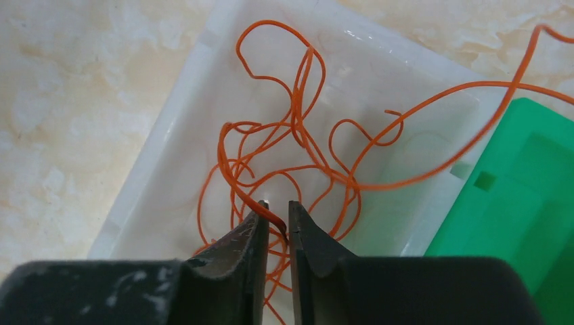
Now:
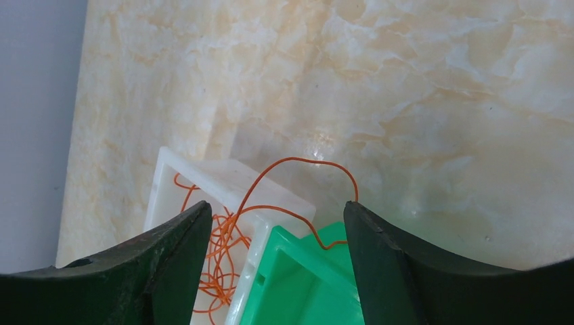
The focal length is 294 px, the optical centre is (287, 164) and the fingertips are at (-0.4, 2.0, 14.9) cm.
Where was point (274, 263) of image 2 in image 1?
[518, 153]
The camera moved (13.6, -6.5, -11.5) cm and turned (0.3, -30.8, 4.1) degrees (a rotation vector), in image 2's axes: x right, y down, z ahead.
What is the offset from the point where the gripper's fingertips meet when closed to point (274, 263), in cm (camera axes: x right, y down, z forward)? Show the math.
In image 1: (518, 153)
Lens distortion: small
With the camera's turn undone = (518, 153) rotated by (-0.3, 30.8, -4.1) degrees = (1046, 96)
Disparity in x = 1046 − 274 = 772 px
Pixels from centre = 1046 − 287 = 759 px
Depth = (focal length × move right − pixels from centre × move ahead) ÷ disparity = (294 × 13.6 − 759 × (-11.5)) ÷ 772 = (3998.4 − (-8728.5)) ÷ 772 = 12726.9 ÷ 772 = 16.5 cm
Right of the camera = (x − centre x) × depth ÷ focal length = (274 − 287) × 16.5 ÷ 294 = -0.7 cm
Down from the camera = (y − centre y) × depth ÷ focal length = (263 − 164) × 16.5 ÷ 294 = 5.6 cm
Offset = (right, down, depth) − fingertips = (-0.7, 5.6, 16.5) − (-0.4, 2.0, 14.9) = (-0.3, 3.6, 1.6) cm
Is that point where the fingertips would close? no
